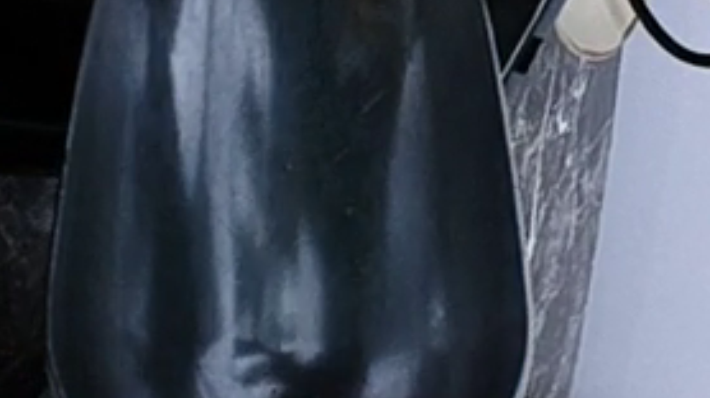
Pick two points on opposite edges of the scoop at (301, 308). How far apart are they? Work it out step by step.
Real size ≈ 5.9 cm
Opposite edges: (52, 308), (527, 308)
Size in the image = 527 - 52 = 475 px
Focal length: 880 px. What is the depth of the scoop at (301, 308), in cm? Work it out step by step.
Distance from the camera = focal length × real size / size in the image = 880 × 5.9 / 475 = 10.9 cm
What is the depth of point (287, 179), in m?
0.12
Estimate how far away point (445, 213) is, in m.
0.11
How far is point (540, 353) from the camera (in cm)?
56.6
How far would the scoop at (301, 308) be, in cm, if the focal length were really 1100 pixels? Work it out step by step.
Distance from the camera = focal length × real size / size in the image = 1100 × 5.9 / 475 = 13.7 cm
